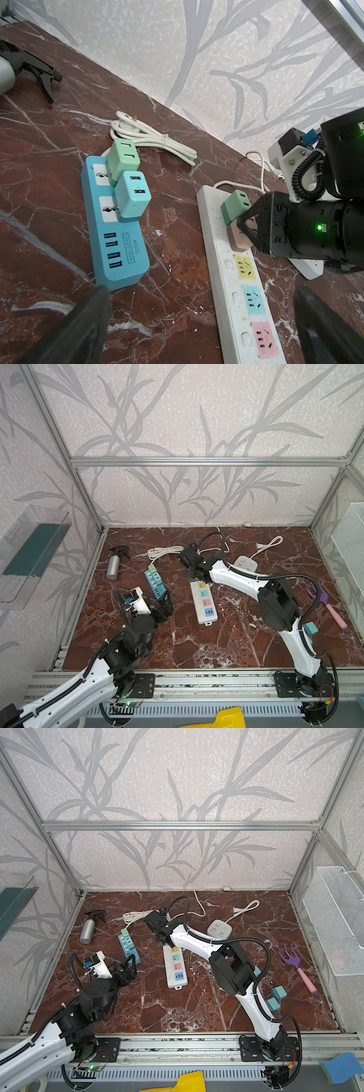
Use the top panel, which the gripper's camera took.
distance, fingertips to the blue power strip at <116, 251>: 15.6 centimetres
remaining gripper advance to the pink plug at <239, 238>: 18.4 centimetres
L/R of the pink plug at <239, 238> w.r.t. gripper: right
